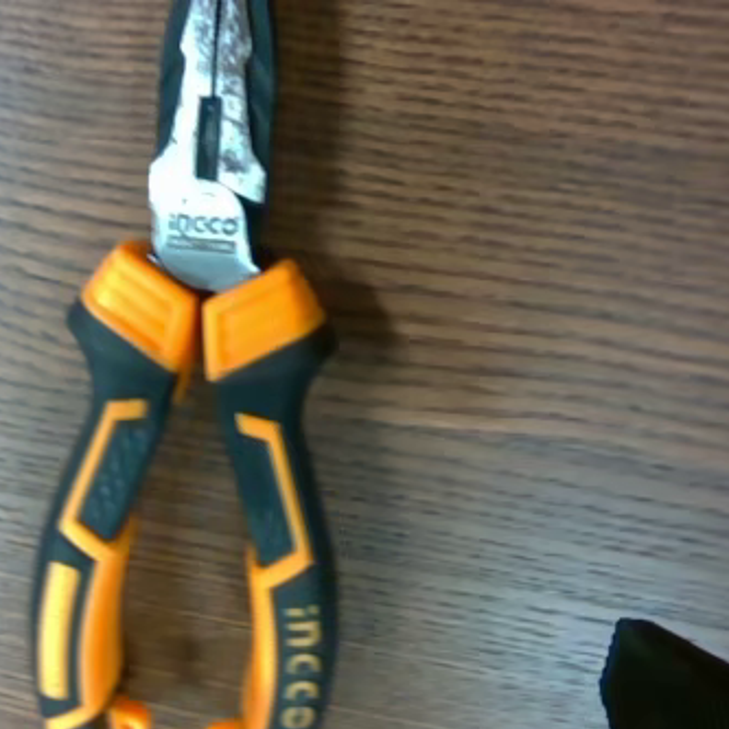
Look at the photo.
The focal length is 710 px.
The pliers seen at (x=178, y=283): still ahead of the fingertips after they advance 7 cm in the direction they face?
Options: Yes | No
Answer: No
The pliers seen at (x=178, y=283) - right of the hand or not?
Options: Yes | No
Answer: No
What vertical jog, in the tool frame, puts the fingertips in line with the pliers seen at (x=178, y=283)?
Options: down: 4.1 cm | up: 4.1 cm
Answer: up: 4.1 cm
